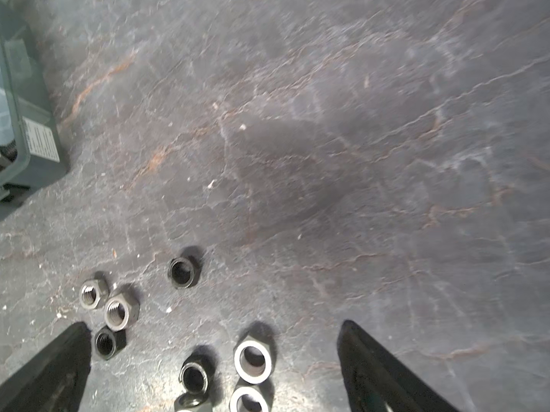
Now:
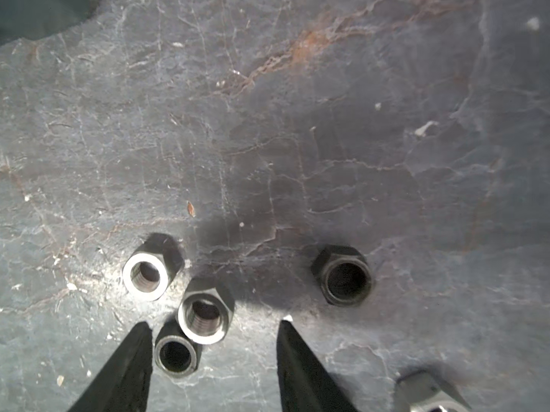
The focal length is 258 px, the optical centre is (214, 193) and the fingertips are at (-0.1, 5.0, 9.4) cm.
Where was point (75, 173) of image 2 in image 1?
[62, 247]
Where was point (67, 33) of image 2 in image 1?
[60, 181]
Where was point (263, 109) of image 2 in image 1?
[140, 193]
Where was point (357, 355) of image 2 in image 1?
[211, 328]
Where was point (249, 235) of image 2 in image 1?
[142, 261]
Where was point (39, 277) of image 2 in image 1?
[43, 313]
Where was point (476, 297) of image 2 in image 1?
[264, 271]
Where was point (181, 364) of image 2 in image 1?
[109, 349]
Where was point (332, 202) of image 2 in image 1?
[178, 232]
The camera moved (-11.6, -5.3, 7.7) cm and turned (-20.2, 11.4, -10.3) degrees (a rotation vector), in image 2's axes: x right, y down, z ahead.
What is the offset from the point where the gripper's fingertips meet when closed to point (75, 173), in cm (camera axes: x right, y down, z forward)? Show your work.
Match in image 1: (62, 247)
Lens distortion: small
Corrected for the turn = (62, 247) rotated by (20.2, -11.4, 10.3) degrees = (-19, 118)
Shift in x = -19 - 75 = -94 px
Pixels from centre = -19 - 214 = -233 px
Depth = (focal length · move right - pixels from centre · move ahead) / shift = (258 · (-11.6) - (-233) · 7.7) / (-94) = (-2992.8 - (-1794.1)) / (-94) = -1198.7 / (-94) = 12.8 cm
Right of the camera = (x - centre x) · depth / focal length = (75 - 214) · 12.8 / 258 = -6.9 cm
Down from the camera = (y - centre y) · depth / focal length = (173 - 193) · 12.8 / 258 = -1.0 cm
From the fingertips = (right, down, depth) - fingertips = (-6.9, -1.0, 12.8) - (-0.1, 5.0, 9.4) = (-6.8, -6.0, 3.4) cm
Would the fingertips close on that exact spot? no
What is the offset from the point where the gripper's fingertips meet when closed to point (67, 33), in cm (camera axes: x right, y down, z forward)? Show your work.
Match in image 1: (60, 181)
Lens distortion: small
Corrected for the turn = (60, 181) rotated by (20.2, -11.4, 10.3) degrees = (-29, 31)
Shift in x = -29 - 67 = -96 px
Pixels from centre = -29 - 214 = -243 px
Depth = (focal length · move right - pixels from centre · move ahead) / shift = (258 · (-11.6) - (-243) · 7.7) / (-96) = (-2992.8 - (-1871.1)) / (-96) = -1121.7 / (-96) = 11.7 cm
Right of the camera ≈ -6.7 cm
Down from the camera ≈ -6.8 cm
From the fingertips = (right, down, depth) - fingertips = (-6.7, -6.8, 11.7) - (-0.1, 5.0, 9.4) = (-6.6, -11.8, 2.3) cm
Would the fingertips close on that exact spot? no
